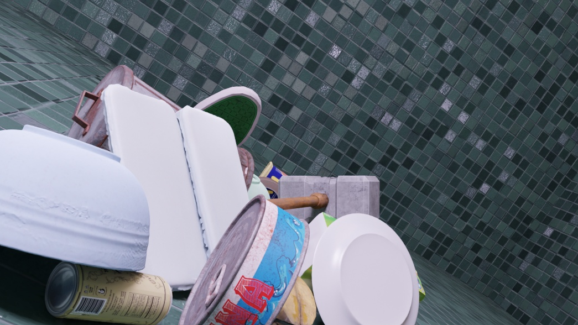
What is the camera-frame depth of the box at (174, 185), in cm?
52.4
